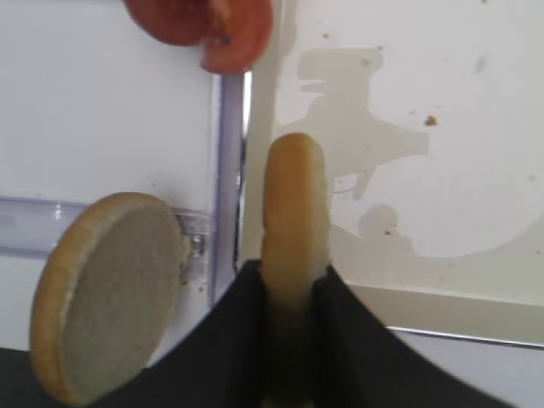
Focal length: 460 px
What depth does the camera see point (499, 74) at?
209mm

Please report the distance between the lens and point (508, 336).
226mm

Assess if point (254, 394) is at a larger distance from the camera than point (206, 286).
no

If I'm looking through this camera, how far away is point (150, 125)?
242mm

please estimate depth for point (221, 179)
245mm

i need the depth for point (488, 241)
233mm

